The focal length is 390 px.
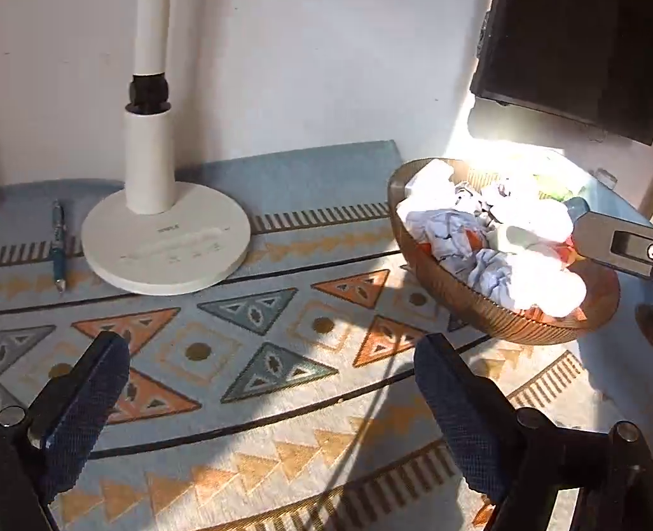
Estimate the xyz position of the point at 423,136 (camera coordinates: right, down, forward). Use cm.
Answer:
(15.0, -19.0, 55.6)

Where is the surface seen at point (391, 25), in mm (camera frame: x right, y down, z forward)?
(91, -289, 411)

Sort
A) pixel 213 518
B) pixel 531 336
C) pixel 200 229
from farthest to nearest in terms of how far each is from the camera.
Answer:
pixel 200 229
pixel 531 336
pixel 213 518

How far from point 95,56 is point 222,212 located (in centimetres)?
20.5

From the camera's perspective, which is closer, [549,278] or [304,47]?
[549,278]

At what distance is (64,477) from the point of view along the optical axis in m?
0.06

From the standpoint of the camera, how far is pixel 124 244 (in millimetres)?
304

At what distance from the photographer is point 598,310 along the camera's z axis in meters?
0.32

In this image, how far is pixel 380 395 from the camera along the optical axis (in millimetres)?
272

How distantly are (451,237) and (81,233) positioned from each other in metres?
0.34

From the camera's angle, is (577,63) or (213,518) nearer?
(213,518)

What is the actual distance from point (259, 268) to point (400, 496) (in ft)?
0.74

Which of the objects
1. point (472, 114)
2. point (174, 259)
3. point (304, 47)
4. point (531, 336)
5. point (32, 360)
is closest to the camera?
point (32, 360)

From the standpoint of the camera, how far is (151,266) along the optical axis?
293 millimetres

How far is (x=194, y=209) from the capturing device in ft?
1.19

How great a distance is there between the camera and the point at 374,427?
25.1 centimetres

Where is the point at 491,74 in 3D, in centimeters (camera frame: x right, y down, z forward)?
(20.5, -21.7, 39.6)

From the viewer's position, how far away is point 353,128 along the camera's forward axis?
1.607 feet

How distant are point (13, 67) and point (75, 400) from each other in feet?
1.20

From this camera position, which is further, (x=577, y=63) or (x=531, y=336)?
(x=577, y=63)

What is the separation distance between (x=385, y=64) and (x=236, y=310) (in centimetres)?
35.5

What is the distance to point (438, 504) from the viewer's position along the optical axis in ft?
0.70

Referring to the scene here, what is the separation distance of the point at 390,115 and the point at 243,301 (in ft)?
1.11
